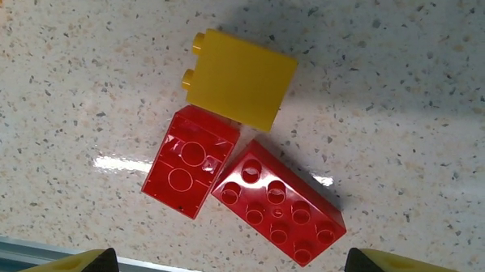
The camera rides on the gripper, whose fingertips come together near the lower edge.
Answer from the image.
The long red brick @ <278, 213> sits 2.7 inches from the gripper's fingertips.
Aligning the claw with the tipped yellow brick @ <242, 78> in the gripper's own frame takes 0.2 inches to the right and 1.6 inches up.
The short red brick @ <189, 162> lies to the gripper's left.
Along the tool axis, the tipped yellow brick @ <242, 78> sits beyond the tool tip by 2.3 inches.
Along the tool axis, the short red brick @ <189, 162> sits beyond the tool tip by 2.6 inches.
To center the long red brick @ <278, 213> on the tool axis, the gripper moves 0.9 inches to the right and 1.0 inches down.
